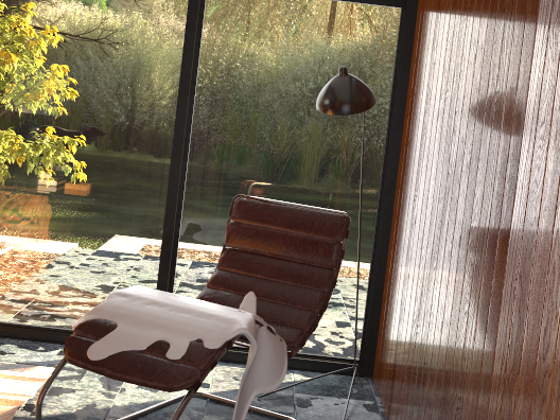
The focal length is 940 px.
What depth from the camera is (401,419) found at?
150 inches

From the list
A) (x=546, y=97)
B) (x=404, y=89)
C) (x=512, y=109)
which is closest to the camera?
(x=546, y=97)

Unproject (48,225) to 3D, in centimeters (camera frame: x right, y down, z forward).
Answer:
(-116, 7, 473)

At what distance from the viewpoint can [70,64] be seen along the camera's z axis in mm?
4643

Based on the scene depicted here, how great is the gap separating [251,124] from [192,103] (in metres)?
0.32

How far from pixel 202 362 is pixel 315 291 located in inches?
37.2

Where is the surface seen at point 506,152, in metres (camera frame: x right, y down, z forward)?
(0.61, -0.16, 2.53)

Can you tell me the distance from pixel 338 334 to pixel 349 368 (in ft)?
0.96

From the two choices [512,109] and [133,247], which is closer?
[512,109]

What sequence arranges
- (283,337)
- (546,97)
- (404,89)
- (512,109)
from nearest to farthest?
(546,97) < (512,109) < (283,337) < (404,89)

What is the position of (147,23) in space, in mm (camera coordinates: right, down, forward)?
(-654, -922, 4622)

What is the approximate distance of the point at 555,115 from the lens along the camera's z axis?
212 cm

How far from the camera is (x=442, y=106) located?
141 inches

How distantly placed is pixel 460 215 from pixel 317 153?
69.3 inches

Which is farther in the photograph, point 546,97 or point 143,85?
point 143,85

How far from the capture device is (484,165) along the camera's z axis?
2.79 meters

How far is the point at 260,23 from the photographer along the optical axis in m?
4.66

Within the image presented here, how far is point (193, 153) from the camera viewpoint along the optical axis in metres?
4.74

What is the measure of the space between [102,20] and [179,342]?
200cm

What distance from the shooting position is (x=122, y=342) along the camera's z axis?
333 cm

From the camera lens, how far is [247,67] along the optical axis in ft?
15.4

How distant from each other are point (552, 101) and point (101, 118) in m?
2.95
